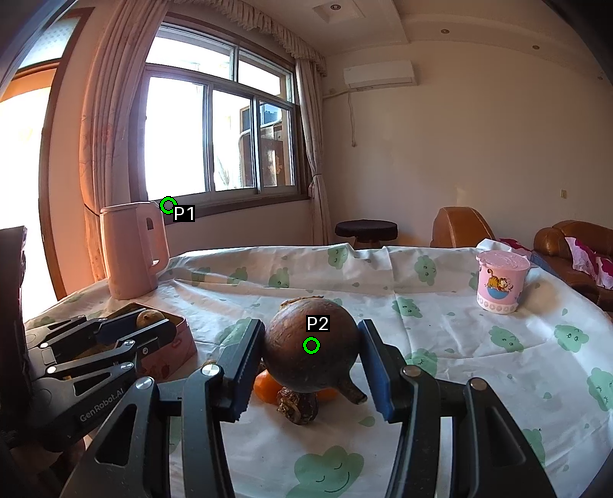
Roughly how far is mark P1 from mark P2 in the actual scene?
roughly 1440 millimeters
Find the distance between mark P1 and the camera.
roughly 1194 millimeters
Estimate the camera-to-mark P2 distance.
roughly 95 millimeters
